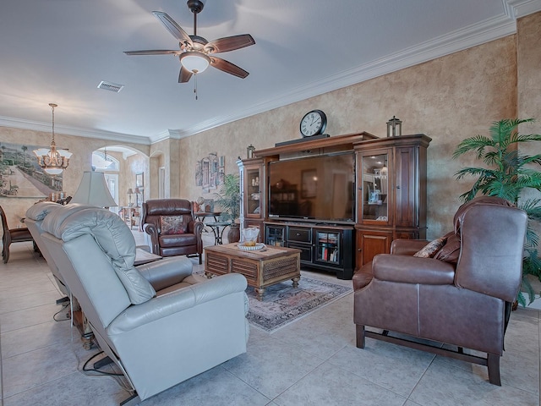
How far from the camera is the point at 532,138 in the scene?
265cm

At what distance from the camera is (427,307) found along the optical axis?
1.79 metres

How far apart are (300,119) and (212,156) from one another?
2762mm

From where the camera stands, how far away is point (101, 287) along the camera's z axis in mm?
1334

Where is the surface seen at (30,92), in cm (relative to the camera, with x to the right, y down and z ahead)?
(-433, -198, 522)

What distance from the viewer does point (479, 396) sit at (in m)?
1.57

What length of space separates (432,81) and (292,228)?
9.00 feet

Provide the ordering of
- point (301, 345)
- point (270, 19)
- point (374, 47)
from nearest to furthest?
point (301, 345)
point (270, 19)
point (374, 47)

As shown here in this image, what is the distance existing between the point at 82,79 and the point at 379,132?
474 cm

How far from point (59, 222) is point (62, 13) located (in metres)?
2.88

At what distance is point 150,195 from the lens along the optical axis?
9.38 meters

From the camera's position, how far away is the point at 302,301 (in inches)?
118

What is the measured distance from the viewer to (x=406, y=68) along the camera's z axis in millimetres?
3932

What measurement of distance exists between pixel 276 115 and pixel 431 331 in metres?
4.60

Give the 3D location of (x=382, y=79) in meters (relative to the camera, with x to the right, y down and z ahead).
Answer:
(1.60, -1.77, 4.15)

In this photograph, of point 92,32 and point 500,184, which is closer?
point 500,184

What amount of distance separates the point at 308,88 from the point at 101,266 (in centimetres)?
448

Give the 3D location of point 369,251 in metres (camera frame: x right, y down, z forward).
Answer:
(1.29, 0.63, 3.76)

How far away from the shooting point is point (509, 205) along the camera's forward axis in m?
1.81

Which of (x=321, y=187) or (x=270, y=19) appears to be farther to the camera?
(x=321, y=187)

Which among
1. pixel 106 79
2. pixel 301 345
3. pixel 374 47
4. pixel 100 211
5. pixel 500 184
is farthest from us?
pixel 106 79

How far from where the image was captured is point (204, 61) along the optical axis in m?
2.82

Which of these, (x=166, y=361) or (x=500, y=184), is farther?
(x=500, y=184)
